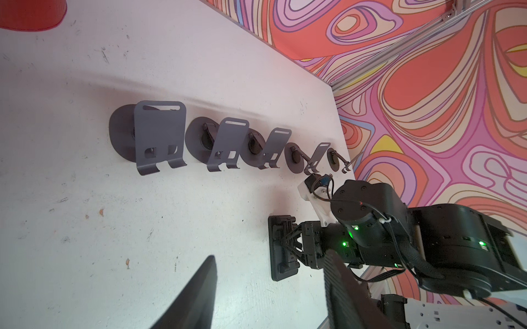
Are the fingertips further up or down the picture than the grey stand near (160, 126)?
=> Down.
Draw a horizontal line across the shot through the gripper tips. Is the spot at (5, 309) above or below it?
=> Below.
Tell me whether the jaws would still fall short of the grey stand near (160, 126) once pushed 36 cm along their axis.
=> No.
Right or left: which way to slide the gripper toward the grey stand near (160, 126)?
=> Left.
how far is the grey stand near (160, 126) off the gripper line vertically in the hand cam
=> 2.3 cm up.
